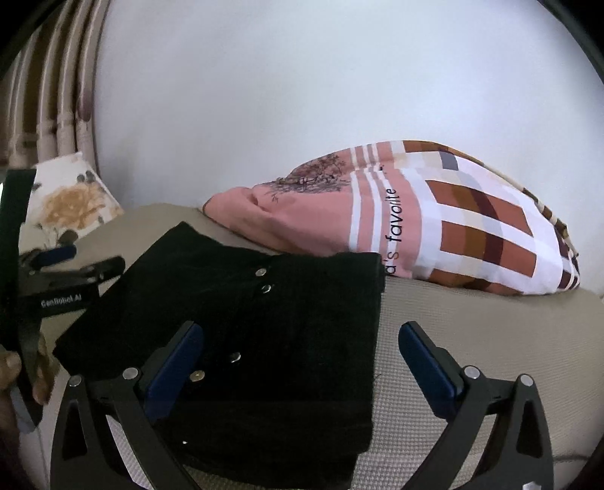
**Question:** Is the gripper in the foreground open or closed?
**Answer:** It is open.

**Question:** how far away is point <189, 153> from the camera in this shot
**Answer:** 50.7 centimetres

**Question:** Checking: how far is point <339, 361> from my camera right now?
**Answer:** 11.9 centimetres

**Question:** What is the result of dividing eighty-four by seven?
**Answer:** Eighty-four divided by seven is twelve.

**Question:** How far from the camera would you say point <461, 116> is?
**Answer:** 29.3 centimetres

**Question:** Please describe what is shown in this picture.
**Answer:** The picture shows a black buttoned garment lying on a beige upholstered surface, with a pink, white and brown patterned fabric item behind it and gripper jaws in the foreground.

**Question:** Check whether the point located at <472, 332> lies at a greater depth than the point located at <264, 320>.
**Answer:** yes

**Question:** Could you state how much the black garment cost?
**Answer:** The price of the black garment cannot be determined from the photo.

